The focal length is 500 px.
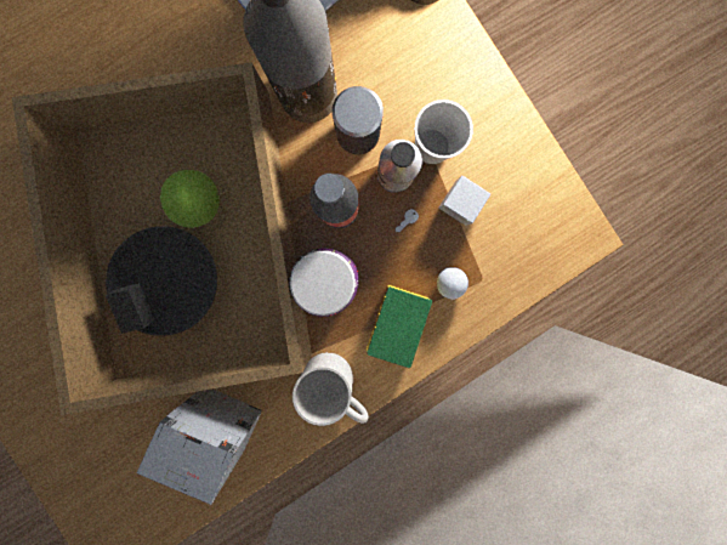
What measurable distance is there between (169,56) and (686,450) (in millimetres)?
940

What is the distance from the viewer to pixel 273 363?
2.205 ft

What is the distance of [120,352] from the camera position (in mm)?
764

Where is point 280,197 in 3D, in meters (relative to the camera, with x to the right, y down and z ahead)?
(-0.115, -0.106, 0.704)

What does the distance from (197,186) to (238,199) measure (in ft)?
0.271

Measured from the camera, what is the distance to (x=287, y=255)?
674mm

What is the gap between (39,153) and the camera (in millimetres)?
654

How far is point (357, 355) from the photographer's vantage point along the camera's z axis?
2.518 feet

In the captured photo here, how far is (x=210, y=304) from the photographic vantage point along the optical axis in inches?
28.70

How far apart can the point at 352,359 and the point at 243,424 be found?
177mm

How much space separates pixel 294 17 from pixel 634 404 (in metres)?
0.818

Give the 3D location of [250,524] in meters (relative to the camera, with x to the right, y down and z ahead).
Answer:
(-0.314, 0.705, 1.467)

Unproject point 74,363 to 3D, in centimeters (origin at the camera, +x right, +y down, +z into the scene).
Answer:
(-36.8, 11.5, 66.8)

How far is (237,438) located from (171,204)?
0.315 metres

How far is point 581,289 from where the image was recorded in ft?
4.750

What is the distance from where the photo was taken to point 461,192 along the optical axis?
0.710 meters

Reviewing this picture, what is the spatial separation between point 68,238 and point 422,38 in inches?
22.94

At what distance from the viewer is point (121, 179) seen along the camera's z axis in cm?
75.5
